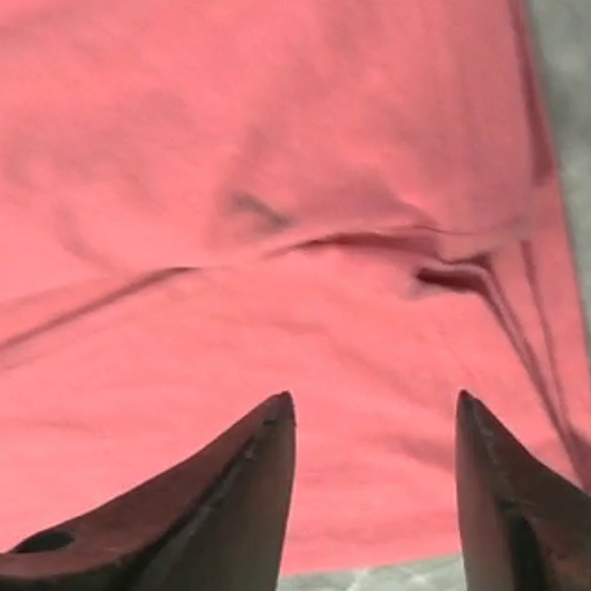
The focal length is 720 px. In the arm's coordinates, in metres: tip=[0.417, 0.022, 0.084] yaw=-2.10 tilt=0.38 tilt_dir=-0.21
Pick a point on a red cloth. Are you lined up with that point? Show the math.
Red cloth: pixel (159, 159)
Where the gripper would land: (412, 269)
Gap right in the image ≈ -0.072 m
Gap up in the image ≈ 0.031 m
Image right, in the arm's axes = (cos(yaw), sin(yaw)) = (cos(-2.10), sin(-2.10)) = (-0.505, -0.863)
Image up, in the arm's axes = (-sin(yaw), cos(yaw)) = (0.863, -0.505)
Move = gap right × image right + gap up × image up = -0.072 × (-0.505, -0.863) + 0.031 × (0.863, -0.505) = (0.063, 0.046) m
Goal = tip + move = (0.417, 0.022) + (0.063, 0.046) = (0.480, 0.068) m
Distance to move = √(0.063² + 0.046²) = 0.078 m
Lined up (within 0.02 m)? 0.078 ≥ 0.02, so no
